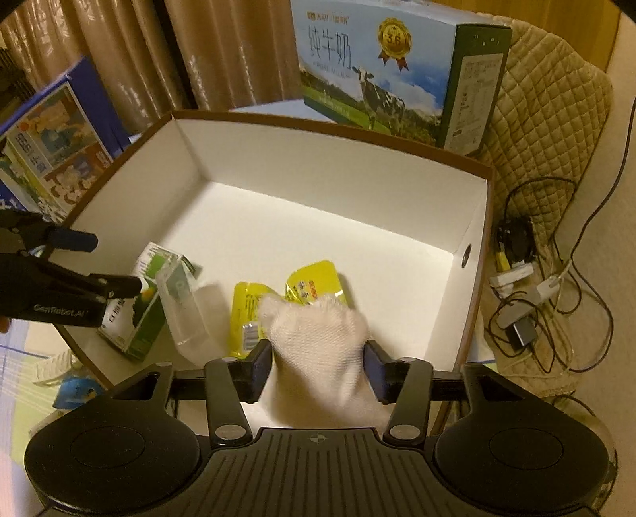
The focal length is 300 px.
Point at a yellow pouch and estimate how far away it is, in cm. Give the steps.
Location: (314, 282)
Edge pixels: (286, 283), (339, 281)
Span in the image = sqrt((339 - 286)^2 + (283 - 281)^2) = 53 px
Physical span ≈ 4.7 cm
Distance from the camera = focal length * physical span / span in the image = 300 * 4.7 / 53 = 26.6 cm
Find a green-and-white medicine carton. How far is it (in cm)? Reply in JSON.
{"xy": [134, 317], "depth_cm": 25.3}
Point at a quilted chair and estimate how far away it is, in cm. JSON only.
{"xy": [549, 119], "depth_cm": 38.8}
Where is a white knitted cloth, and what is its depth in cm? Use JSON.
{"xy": [318, 350], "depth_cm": 12.2}
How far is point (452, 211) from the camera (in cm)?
24.3
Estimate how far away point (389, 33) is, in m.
0.230
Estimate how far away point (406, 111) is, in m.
0.294
